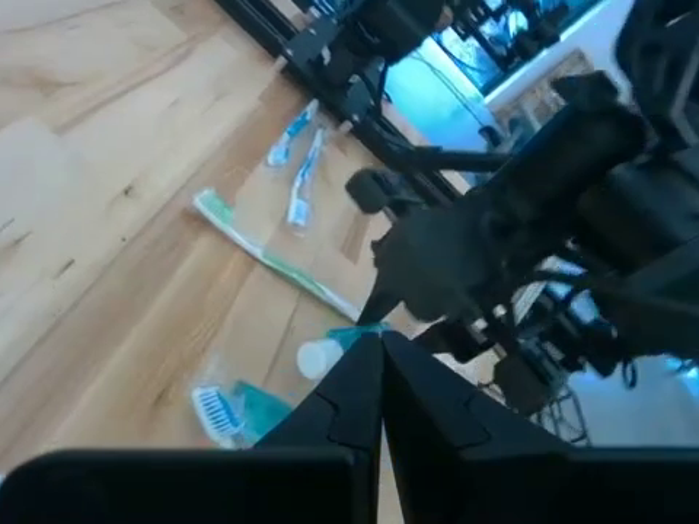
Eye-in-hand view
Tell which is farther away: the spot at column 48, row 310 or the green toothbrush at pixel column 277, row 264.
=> the green toothbrush at pixel column 277, row 264
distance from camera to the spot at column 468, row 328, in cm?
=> 28.6 cm
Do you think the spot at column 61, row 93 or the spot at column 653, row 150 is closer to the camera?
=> the spot at column 653, row 150
